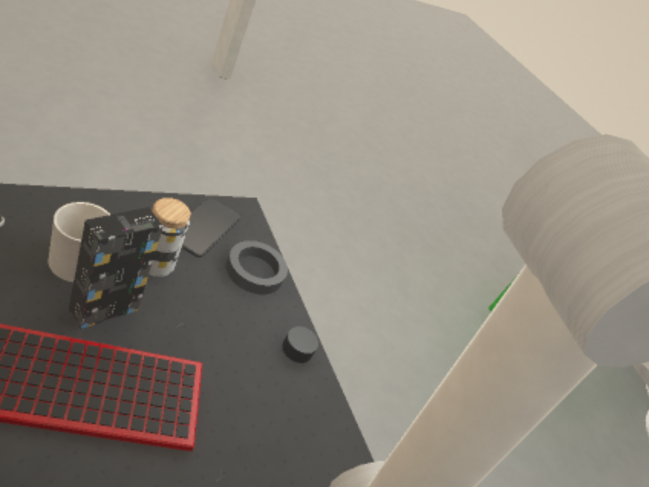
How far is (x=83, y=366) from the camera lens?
2.407 ft

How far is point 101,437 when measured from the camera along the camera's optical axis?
2.268ft

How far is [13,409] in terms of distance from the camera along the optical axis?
0.657m

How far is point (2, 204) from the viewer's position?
2.926 ft

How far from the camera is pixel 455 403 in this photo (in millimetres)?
387

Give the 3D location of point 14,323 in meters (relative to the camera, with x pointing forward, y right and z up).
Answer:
(0.754, -0.418, -0.108)

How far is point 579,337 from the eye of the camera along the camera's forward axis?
0.936 feet

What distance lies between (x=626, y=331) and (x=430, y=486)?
0.214 metres

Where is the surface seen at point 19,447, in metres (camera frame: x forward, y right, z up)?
(0.647, -0.352, -0.236)

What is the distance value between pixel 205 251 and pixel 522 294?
735 mm

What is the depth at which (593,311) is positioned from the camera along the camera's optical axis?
26.9cm

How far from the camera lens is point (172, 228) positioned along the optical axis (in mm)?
849

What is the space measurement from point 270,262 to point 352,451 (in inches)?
14.30

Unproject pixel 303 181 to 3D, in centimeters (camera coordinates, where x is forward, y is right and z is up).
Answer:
(268.6, -9.9, 29.1)

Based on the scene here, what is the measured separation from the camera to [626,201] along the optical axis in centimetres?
27.6

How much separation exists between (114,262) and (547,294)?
22.67 inches
